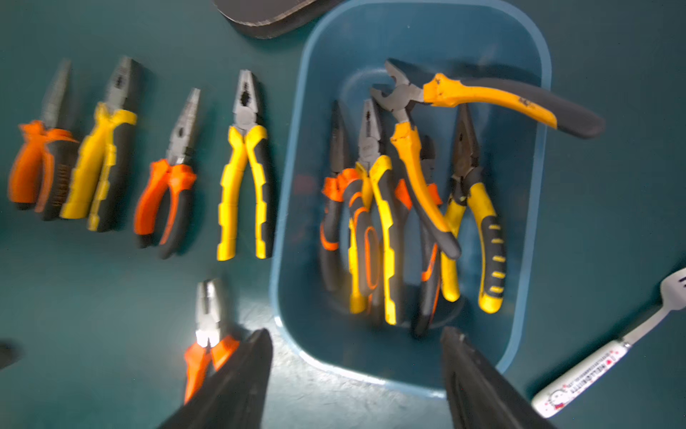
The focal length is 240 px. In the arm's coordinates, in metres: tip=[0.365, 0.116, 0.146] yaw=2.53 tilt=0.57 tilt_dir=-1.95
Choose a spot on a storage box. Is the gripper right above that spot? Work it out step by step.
Storage box: pixel (293, 156)
Spot straight below the gripper: (373, 292)
Error right in the picture ≈ -0.055 m
Error up in the picture ≈ 0.093 m
Picture right, in the arm's axes = (cos(yaw), sin(yaw)) = (cos(2.53), sin(2.53)) = (-0.819, 0.574)
Picture up, in the arm's axes = (-sin(yaw), cos(yaw)) = (-0.574, -0.819)
Move = error right × picture right + error up × picture up = -0.055 × (-0.819, 0.574) + 0.093 × (-0.574, -0.819) = (-0.008, -0.108) m
Target = tip + move = (0.365, 0.116) + (-0.008, -0.108) = (0.357, 0.008) m
Distance to move = √((-0.008)² + (-0.108)²) = 0.108 m
Lined up (within 0.02 m)? 0.108 ≥ 0.02, so no
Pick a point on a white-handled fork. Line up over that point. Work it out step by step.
White-handled fork: pixel (609, 357)
Spot straight below the gripper: (373, 292)
Error right in the picture ≈ 0.185 m
Error up in the picture ≈ -0.046 m
Picture right, in the arm's axes = (cos(yaw), sin(yaw)) = (cos(2.53), sin(2.53)) = (-0.819, 0.574)
Picture up, in the arm's axes = (-sin(yaw), cos(yaw)) = (-0.574, -0.819)
Move = error right × picture right + error up × picture up = 0.185 × (-0.819, 0.574) + (-0.046) × (-0.574, -0.819) = (-0.125, 0.144) m
Target = tip + move = (0.365, 0.116) + (-0.125, 0.144) = (0.240, 0.260) m
Distance to move = √((-0.125)² + 0.144²) = 0.191 m
Lined up already (within 0.02 m)? 0.191 ≥ 0.02, so no
